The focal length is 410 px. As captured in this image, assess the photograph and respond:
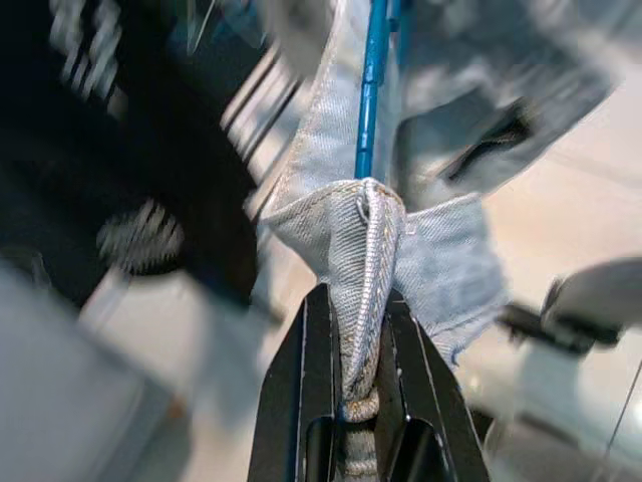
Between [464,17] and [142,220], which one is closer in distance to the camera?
[464,17]

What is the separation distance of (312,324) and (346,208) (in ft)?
0.097

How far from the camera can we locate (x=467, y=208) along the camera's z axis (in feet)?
0.406

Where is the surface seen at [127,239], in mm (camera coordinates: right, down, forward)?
(-251, 4, 513)

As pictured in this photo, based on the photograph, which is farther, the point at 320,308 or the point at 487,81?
the point at 487,81

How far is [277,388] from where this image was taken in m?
0.071

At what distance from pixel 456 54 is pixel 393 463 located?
180mm

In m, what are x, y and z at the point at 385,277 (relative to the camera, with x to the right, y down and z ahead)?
(0.013, 0.009, 0.086)

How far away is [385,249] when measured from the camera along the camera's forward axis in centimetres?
8.8

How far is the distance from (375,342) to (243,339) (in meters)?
0.911

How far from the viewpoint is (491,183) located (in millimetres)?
206

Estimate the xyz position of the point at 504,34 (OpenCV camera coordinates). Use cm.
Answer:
(8.2, -9.3, 18.7)

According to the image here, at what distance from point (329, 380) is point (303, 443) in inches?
0.45

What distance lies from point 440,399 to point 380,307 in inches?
0.84

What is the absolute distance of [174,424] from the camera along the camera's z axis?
90.5 centimetres

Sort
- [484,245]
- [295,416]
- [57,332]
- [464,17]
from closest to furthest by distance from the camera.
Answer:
[295,416], [484,245], [464,17], [57,332]

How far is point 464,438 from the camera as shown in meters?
0.063

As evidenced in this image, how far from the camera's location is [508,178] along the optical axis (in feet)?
0.682

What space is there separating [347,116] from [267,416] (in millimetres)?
97

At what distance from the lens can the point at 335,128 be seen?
131 mm

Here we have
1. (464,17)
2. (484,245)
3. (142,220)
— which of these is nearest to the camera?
(484,245)

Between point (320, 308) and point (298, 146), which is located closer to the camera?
point (320, 308)

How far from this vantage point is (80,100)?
390 mm
